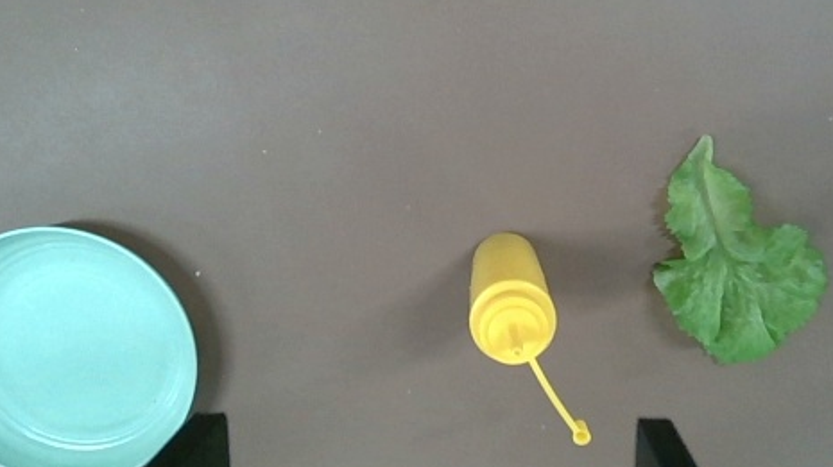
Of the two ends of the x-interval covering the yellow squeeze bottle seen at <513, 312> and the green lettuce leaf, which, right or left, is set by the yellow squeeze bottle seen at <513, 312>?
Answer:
left
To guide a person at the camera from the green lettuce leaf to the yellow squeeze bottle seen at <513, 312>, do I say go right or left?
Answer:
left
